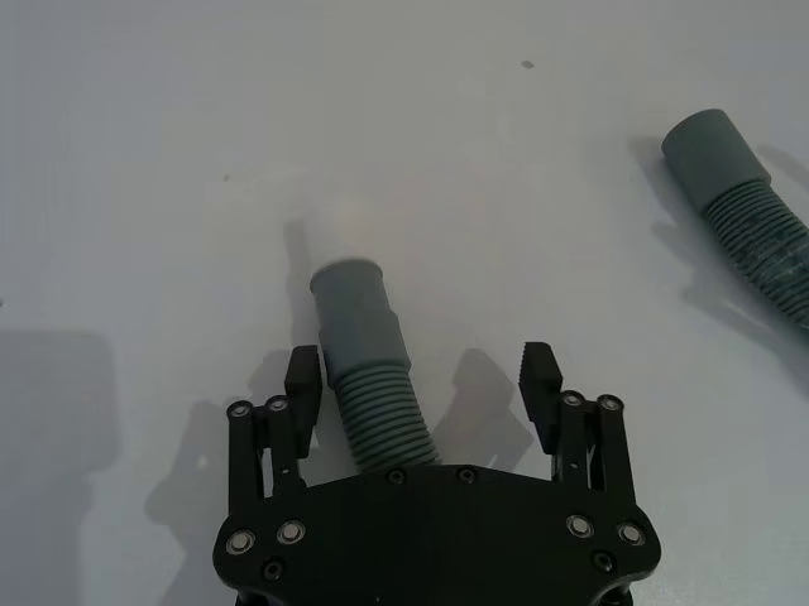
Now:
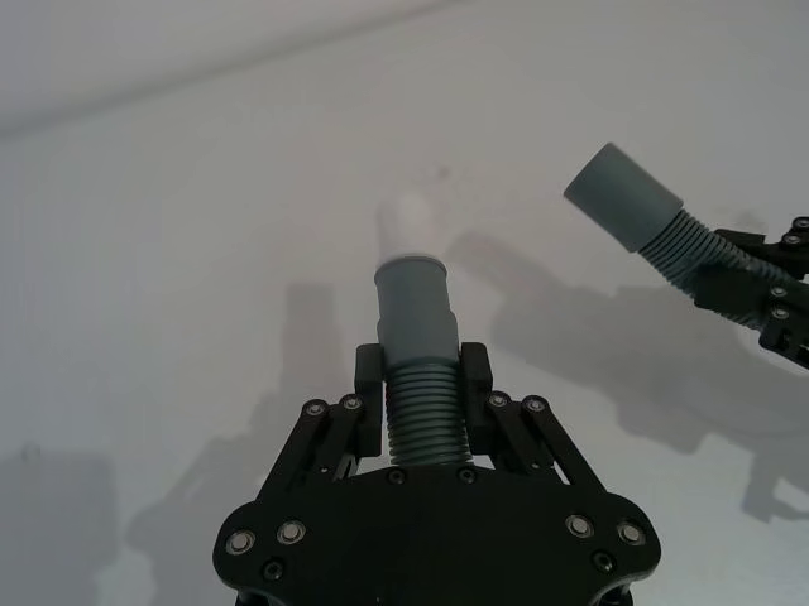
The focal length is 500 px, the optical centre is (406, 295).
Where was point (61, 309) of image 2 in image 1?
[50, 171]
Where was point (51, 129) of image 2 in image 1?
out of view
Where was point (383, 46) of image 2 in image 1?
out of view
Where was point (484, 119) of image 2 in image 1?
[556, 37]
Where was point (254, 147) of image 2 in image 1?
[294, 26]
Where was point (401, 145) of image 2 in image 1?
[461, 51]
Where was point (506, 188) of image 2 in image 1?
[575, 115]
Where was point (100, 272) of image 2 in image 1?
[101, 135]
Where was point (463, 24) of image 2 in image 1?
out of view
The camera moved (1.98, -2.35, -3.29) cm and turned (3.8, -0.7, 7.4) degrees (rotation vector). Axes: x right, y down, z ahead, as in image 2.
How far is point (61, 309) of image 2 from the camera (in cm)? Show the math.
Match in image 1: (50, 171)
Lens distortion: small
With the camera's turn undone = (50, 171) rotated by (-3.8, 0.7, -7.4) degrees = (52, 252)
Shift in y = 252 - 309 = -57 px
Pixels from centre = 252 - 295 = -43 px
Depth = (focal length * move down - pixels from centre * move ahead) / shift = (500 * (-2.35) - (-43) * (-3.29)) / (-57) = (-1175 - 141.47) / (-57) = -1316.47 / (-57) = 23.1 cm
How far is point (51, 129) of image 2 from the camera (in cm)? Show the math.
Match in image 1: out of view, so can't triangulate
Estimated depth ≈ 28.3 cm
